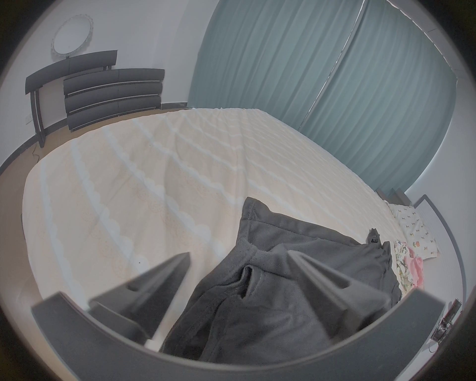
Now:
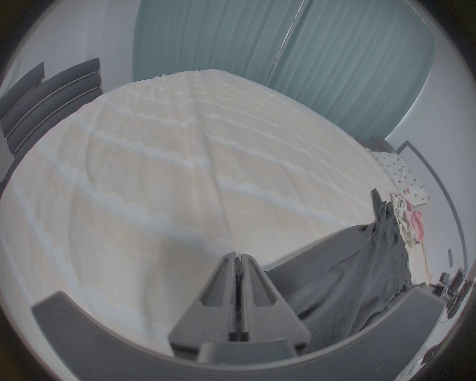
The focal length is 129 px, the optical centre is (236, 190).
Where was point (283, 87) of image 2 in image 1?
[314, 133]
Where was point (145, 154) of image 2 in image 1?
[212, 157]
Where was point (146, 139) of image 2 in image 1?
[212, 150]
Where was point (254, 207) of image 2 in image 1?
[265, 199]
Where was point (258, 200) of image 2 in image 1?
[268, 196]
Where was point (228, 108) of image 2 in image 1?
[262, 145]
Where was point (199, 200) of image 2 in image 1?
[238, 186]
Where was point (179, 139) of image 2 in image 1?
[231, 156]
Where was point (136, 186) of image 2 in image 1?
[206, 170]
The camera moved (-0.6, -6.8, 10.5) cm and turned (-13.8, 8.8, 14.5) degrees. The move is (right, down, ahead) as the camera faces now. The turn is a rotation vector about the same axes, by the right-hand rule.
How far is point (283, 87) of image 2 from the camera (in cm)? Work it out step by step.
Match in image 1: (314, 133)
Lens distortion: too large to triangulate
Estimated depth ≈ 96.4 cm
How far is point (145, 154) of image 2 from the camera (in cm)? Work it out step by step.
Match in image 1: (212, 157)
Lens distortion: too large to triangulate
Estimated depth ≈ 13.3 cm
